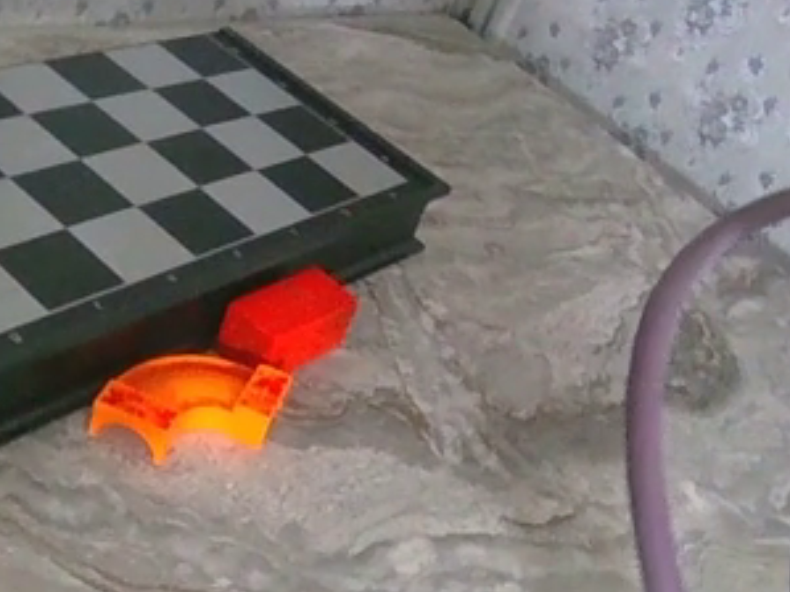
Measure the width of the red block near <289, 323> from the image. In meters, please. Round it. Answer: 0.04 meters
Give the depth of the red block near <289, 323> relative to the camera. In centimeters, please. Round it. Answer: 46 centimeters
